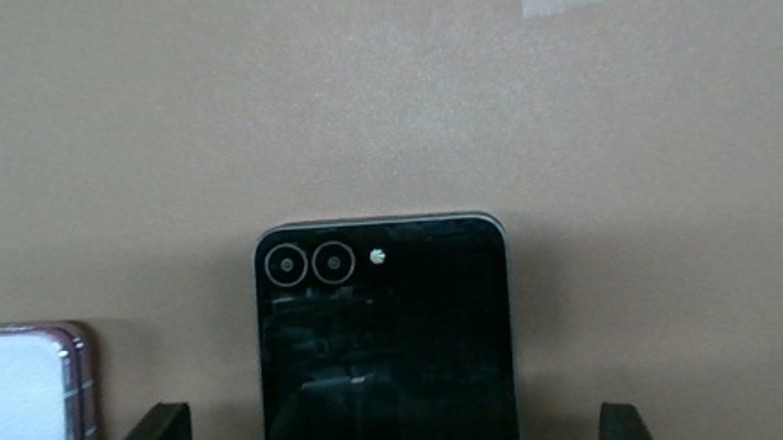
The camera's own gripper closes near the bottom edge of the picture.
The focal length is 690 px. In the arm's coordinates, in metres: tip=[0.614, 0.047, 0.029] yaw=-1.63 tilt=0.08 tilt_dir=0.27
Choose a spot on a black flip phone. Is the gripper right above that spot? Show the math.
Black flip phone: pixel (381, 312)
Spot straight below the gripper: (402, 394)
Offset right in the picture ≈ -0.004 m
Offset up in the picture ≈ 0.022 m
Picture right, in the arm's axes = (cos(yaw), sin(yaw)) = (cos(-1.63), sin(-1.63)) = (-0.059, -0.998)
Picture up, in the arm's axes = (-sin(yaw), cos(yaw)) = (0.998, -0.059)
Move = offset right * picture right + offset up * picture up = -0.004 * (-0.059, -0.998) + 0.022 * (0.998, -0.059) = (0.022, 0.003) m
Goal = tip + move = (0.614, 0.047) + (0.022, 0.003) = (0.636, 0.050) m
Distance to move = sqrt(0.022^2 + 0.003^2) = 0.022 m
Lined up (within 0.02 m)? 0.022 >= 0.02, so no
